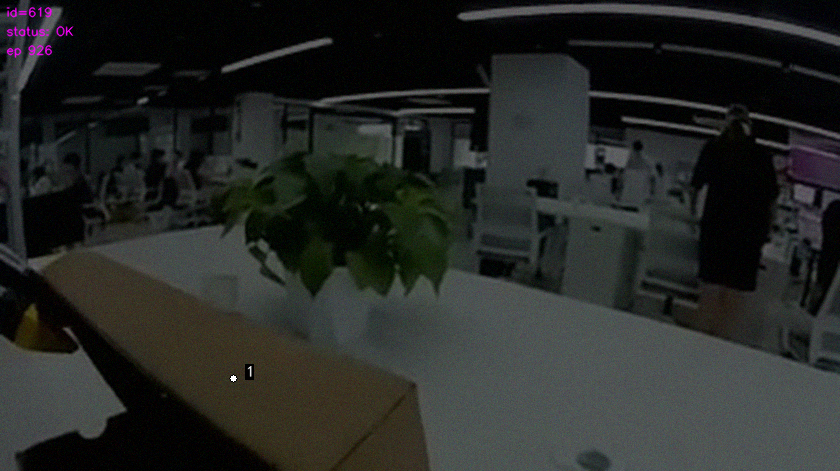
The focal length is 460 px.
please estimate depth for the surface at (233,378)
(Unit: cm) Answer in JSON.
{"value_cm": 13.0}
